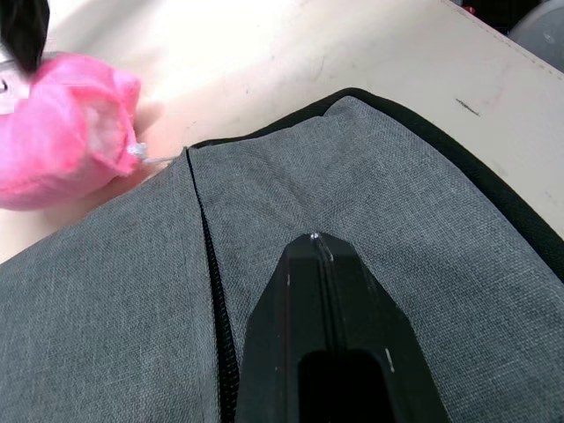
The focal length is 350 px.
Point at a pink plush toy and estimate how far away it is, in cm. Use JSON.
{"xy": [67, 137], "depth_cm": 14.1}
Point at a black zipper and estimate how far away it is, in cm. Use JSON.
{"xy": [227, 367], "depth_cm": 8.7}
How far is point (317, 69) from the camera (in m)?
0.175
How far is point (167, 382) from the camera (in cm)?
8.7
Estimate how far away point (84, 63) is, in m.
0.158
